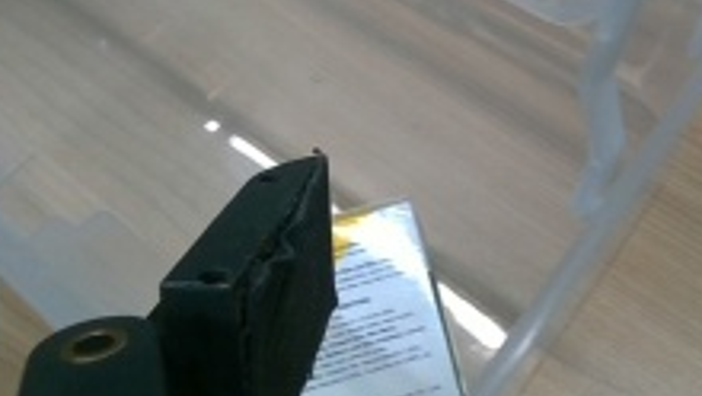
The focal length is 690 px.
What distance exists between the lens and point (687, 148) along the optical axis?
0.244 m

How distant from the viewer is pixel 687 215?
0.764 feet

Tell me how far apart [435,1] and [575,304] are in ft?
0.481

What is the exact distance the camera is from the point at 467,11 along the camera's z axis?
0.959 ft

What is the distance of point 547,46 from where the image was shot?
276 millimetres

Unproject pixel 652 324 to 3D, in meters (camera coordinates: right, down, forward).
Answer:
(0.100, 0.043, 0.220)

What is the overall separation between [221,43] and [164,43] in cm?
2.6

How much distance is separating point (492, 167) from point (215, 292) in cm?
19.7

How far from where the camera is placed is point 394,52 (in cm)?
29.0

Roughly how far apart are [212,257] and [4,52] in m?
0.299

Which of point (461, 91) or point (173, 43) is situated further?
point (173, 43)

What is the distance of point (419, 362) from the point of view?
0.595 feet

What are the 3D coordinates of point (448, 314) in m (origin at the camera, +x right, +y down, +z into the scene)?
(0.034, 0.040, 0.236)

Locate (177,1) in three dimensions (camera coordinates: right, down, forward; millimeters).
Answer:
(-77, -89, 328)

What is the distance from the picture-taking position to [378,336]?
0.612ft

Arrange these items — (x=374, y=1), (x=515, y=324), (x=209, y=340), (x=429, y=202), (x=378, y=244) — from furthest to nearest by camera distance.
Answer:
(x=374, y=1) → (x=429, y=202) → (x=515, y=324) → (x=378, y=244) → (x=209, y=340)

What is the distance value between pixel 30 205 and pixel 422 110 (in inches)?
6.14

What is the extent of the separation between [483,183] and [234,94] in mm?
112

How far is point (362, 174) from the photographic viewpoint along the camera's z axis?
0.875 feet

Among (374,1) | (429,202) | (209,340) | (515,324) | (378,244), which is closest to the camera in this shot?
(209,340)

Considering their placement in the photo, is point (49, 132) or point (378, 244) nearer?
point (378, 244)

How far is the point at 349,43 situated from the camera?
0.974 ft

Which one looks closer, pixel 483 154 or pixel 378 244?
pixel 378 244
